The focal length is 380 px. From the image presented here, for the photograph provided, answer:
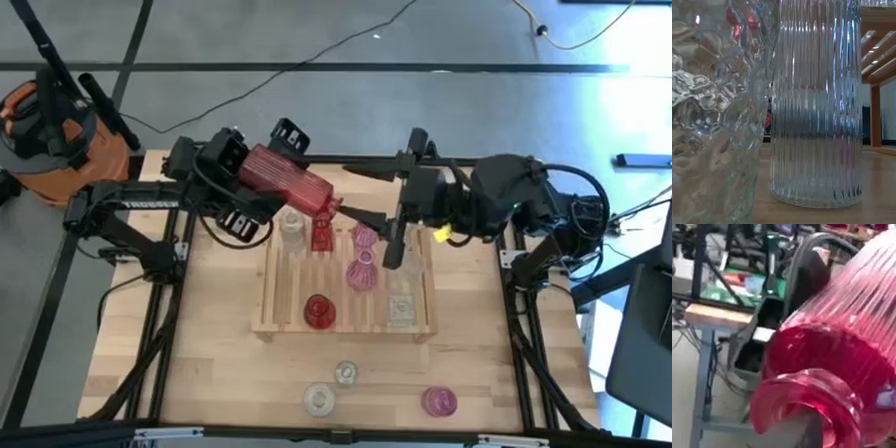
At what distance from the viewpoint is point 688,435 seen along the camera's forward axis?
7.545 feet

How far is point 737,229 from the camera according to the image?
113.69 inches

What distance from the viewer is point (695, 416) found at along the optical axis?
80.37 inches

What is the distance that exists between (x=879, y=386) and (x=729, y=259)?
9.019 feet

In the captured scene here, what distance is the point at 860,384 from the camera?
0.408ft

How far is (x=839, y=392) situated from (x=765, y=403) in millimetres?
25

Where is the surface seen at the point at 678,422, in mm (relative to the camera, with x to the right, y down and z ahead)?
(-608, 518, 2426)

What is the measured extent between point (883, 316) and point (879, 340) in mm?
13

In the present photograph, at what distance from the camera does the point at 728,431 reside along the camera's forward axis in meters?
2.113

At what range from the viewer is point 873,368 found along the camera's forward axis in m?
0.125

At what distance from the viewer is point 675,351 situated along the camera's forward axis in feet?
10.986

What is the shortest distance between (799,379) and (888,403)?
0.105 ft

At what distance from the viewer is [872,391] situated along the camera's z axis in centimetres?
12.4

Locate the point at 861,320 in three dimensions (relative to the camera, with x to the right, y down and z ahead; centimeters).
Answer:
(2.8, -0.6, 13.3)

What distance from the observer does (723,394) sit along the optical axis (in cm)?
242.9

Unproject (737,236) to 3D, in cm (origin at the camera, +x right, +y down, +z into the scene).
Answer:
(-30.4, -70.6, 288.2)
